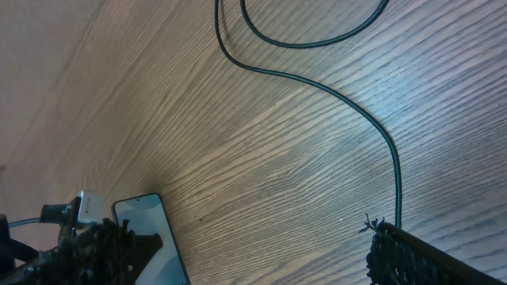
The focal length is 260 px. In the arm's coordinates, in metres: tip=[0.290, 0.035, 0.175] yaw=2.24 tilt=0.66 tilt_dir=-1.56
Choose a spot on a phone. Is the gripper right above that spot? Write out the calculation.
Phone: pixel (141, 209)
Spot straight below the gripper: (350, 170)
Gap right in the image ≈ -0.282 m
Gap up in the image ≈ -0.078 m
Image right, in the arm's axes = (cos(yaw), sin(yaw)) = (cos(2.24), sin(2.24)) = (-0.620, 0.784)
Image up, in the arm's axes = (-sin(yaw), cos(yaw)) = (-0.784, -0.620)
Move = gap right × image right + gap up × image up = -0.282 × (-0.620, 0.784) + (-0.078) × (-0.784, -0.620) = (0.236, -0.173) m
Target = tip + move = (0.290, 0.035) + (0.236, -0.173) = (0.526, -0.138) m
Distance to move = √(0.236² + (-0.173)²) = 0.293 m
Lined up (within 0.02 m)? 0.293 ≥ 0.02, so no
